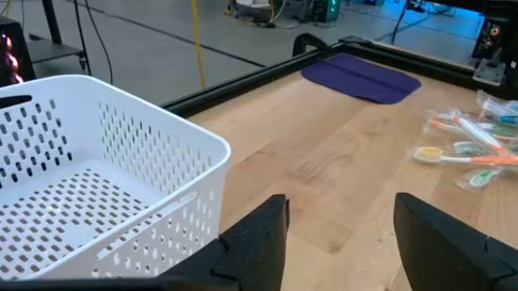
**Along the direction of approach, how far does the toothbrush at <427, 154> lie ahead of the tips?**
29.8 cm

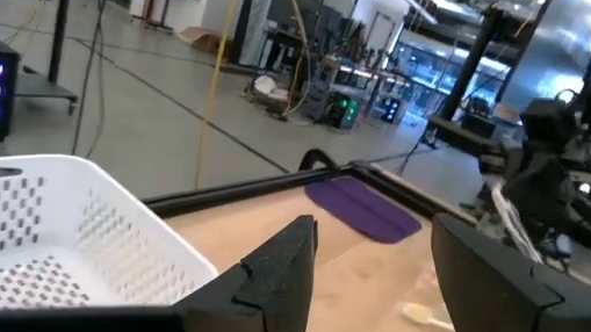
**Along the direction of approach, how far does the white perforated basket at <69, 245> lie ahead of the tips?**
18.0 cm

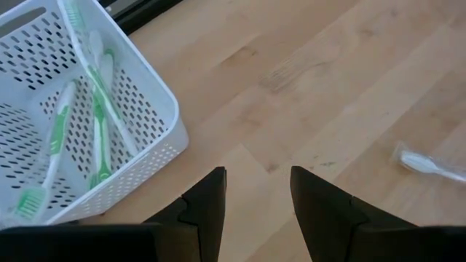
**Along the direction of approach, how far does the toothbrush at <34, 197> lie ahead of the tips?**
4.7 cm

